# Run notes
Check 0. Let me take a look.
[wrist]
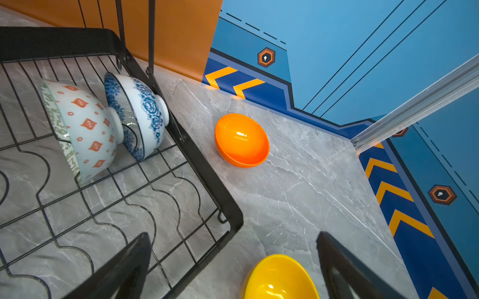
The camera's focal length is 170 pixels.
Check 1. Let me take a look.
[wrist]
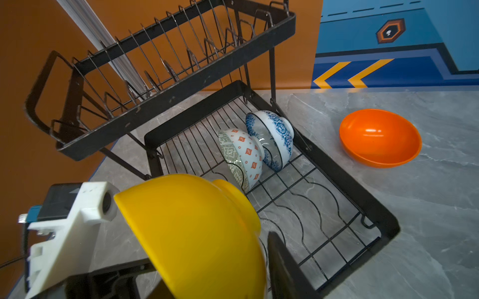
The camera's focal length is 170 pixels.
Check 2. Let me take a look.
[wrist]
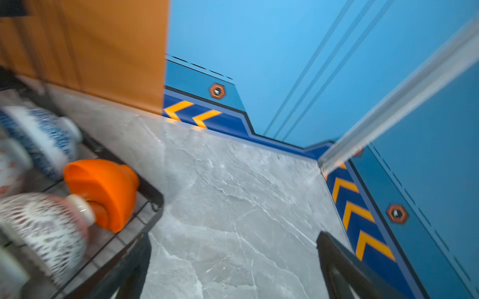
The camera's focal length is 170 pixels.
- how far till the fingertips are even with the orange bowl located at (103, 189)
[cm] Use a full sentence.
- Measured along the approach axis, the fingertips are short of the orange bowl located at (103, 189) by 11.4cm.
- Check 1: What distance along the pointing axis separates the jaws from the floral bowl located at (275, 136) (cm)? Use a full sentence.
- The forward distance from the fingertips along the approach axis to the floral bowl located at (275, 136) is 18.0cm.
